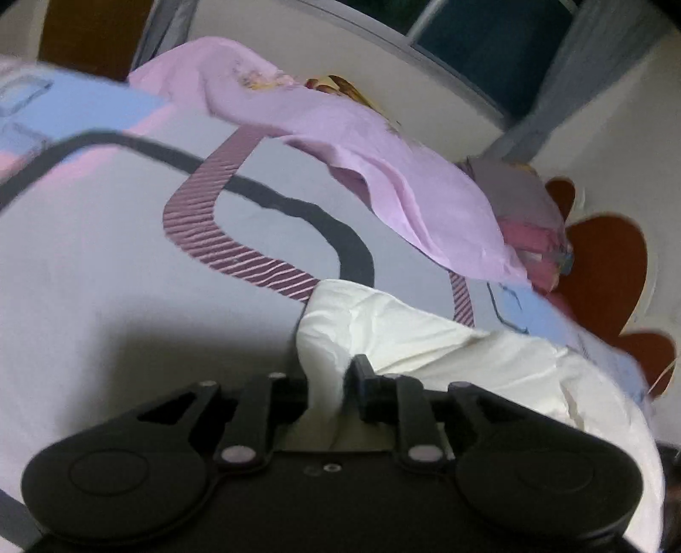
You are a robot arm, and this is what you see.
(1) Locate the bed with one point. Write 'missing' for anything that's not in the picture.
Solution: 106,297
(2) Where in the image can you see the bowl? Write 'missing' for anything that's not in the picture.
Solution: missing
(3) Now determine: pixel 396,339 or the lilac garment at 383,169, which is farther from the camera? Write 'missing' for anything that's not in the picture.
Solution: the lilac garment at 383,169
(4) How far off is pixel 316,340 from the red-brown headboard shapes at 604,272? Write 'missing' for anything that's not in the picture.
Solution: about 156.0 cm
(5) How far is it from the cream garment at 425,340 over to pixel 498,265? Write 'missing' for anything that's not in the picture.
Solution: about 27.1 cm
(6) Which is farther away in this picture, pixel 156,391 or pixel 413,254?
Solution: pixel 413,254
